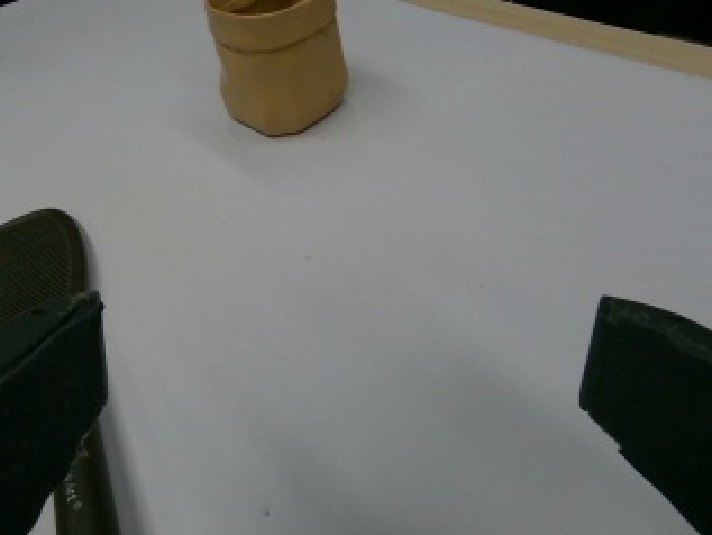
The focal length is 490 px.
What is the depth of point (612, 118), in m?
0.291
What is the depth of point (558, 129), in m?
0.289
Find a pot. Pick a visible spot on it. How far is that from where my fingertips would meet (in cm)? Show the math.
Where the fingertips would meet: at (331, 307), depth ≈ 11.2 cm
Pot: at (279, 61), depth ≈ 27.7 cm
Ahead = object depth - fingertip depth = 27.7 - 11.2 = 16.5 cm
Right of the fingertips ≈ -1.6 cm
Down from the fingertips ≈ -12.8 cm
Total distance = √(ahead² + right² + down²) = √(16.5² + (-1.6)² + (-12.8)²) = 20.9 cm
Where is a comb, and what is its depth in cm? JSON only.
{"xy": [37, 261], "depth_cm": 25.6}
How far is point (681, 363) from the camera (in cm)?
7.0
